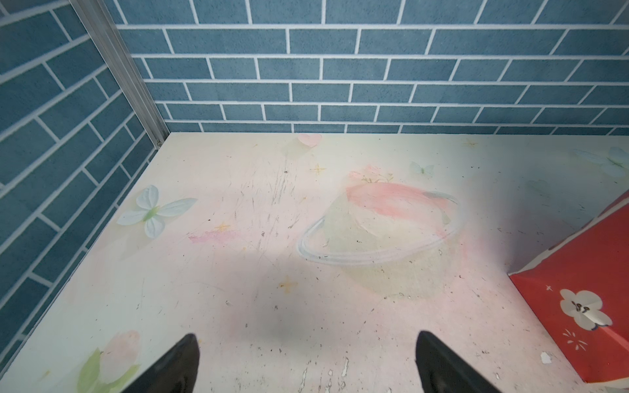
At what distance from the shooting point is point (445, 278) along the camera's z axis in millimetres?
285

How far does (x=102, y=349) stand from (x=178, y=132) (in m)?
0.403

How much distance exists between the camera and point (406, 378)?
0.222 meters

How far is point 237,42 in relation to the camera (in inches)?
15.52

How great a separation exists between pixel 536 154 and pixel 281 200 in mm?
506

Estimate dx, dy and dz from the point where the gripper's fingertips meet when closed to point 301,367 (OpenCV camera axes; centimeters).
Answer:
(-0.3, 9.7, 13.4)

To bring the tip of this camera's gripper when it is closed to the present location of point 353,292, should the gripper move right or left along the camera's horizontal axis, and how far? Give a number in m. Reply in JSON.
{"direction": "right", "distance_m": 0.060}

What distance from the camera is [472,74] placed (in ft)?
1.360

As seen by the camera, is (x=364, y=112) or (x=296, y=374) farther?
(x=364, y=112)

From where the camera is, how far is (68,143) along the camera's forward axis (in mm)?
339

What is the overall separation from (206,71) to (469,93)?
0.522 m

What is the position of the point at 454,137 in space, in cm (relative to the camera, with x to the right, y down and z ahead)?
(31.3, -15.2, 46.4)

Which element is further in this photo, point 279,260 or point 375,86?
point 375,86

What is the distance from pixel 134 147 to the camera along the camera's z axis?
18.13 inches

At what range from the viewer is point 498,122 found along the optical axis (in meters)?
0.479

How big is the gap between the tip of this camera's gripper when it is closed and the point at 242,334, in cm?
18.4

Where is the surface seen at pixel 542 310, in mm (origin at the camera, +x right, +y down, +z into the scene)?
(265, 99, 246)

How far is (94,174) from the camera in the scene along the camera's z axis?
0.380 meters

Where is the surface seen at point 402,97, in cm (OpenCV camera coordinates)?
(19.7, -22.4, 45.0)

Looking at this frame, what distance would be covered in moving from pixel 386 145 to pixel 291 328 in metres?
0.372

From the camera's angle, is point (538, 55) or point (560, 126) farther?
point (560, 126)

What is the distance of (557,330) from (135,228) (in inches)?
21.56

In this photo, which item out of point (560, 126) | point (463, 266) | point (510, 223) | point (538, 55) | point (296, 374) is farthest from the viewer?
point (560, 126)

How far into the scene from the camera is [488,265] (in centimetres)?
29.6

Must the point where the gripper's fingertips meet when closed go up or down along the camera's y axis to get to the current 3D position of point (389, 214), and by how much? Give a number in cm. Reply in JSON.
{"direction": "up", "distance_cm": 5.1}

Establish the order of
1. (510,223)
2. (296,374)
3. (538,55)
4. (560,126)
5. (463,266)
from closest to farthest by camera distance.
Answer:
(296,374) < (463,266) < (510,223) < (538,55) < (560,126)

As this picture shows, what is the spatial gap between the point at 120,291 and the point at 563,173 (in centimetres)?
73.3
